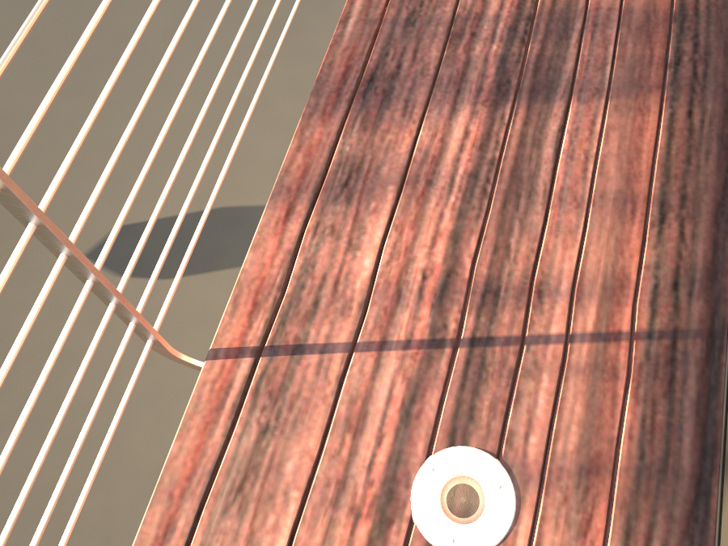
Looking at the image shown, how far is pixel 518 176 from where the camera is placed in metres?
1.45

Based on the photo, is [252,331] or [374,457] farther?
[252,331]

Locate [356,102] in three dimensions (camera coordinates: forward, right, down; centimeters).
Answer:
(155, -2, -37)

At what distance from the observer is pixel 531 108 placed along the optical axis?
152 cm

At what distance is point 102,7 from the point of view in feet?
2.97

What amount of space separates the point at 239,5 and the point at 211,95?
12.5m

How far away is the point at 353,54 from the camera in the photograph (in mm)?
1611

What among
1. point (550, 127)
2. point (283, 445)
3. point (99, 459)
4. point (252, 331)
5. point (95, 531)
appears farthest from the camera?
point (95, 531)

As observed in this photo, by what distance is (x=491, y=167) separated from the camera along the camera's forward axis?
1460 millimetres

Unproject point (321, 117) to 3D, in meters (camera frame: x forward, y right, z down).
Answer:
(1.54, -0.09, -0.34)

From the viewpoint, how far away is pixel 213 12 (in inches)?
501

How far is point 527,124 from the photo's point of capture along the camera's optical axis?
150cm

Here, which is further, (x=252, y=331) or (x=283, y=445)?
(x=252, y=331)

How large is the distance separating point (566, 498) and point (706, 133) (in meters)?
0.82

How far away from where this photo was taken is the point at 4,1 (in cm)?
1322

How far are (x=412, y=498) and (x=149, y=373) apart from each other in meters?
9.78

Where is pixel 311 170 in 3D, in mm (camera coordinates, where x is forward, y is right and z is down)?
(1487, -107, -213)

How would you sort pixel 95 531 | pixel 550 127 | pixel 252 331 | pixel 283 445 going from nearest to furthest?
pixel 283 445 < pixel 252 331 < pixel 550 127 < pixel 95 531

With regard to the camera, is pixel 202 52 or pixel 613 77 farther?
pixel 613 77

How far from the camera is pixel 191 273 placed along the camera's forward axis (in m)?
10.9

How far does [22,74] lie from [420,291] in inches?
518

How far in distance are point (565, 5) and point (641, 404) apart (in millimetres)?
946

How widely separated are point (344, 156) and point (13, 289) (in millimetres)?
10913
